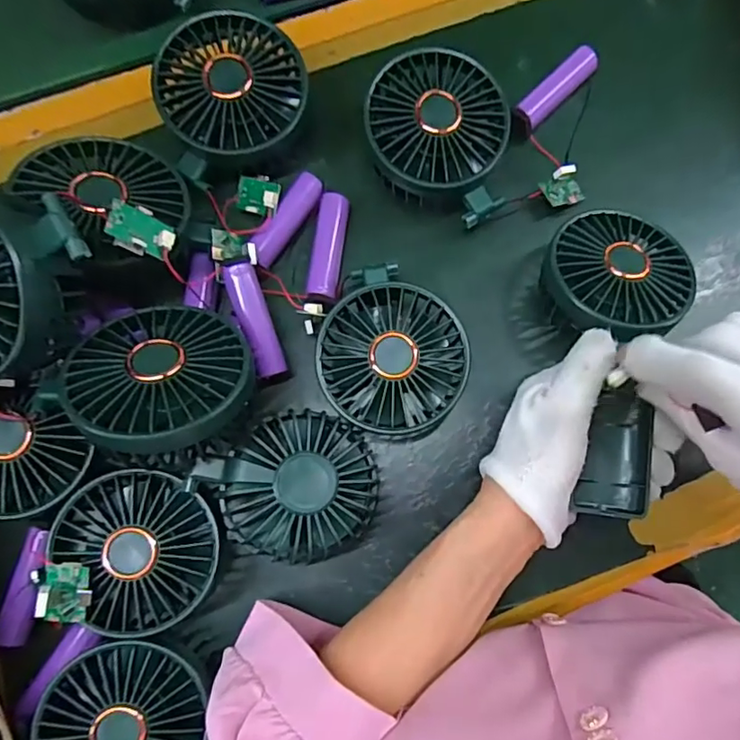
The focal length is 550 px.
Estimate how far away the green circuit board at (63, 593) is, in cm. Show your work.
Opposite edges: (63, 562), (63, 624)
Physical size ≈ 3.1 cm
Apparent size = 624 − 562 = 62 px
Distance = focal length × physical size ÷ apparent size = 550 × 3.1 ÷ 62 = 27.5 cm
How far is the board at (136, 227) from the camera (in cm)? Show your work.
Opposite edges: (106, 217), (175, 245)
Physical size ≈ 3.8 cm
Apparent size = √((175 − 106)² + (245 − 217)²) = 74 px
Distance = focal length × physical size ÷ apparent size = 550 × 3.8 ÷ 74 = 28.2 cm
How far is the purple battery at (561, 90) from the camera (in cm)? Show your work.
Opposite edges: (521, 123), (596, 52)
Physical size ≈ 7.1 cm
Apparent size = √((596 − 521)² + (123 − 52)²) = 103 px
Distance = focal length × physical size ÷ apparent size = 550 × 7.1 ÷ 103 = 37.9 cm
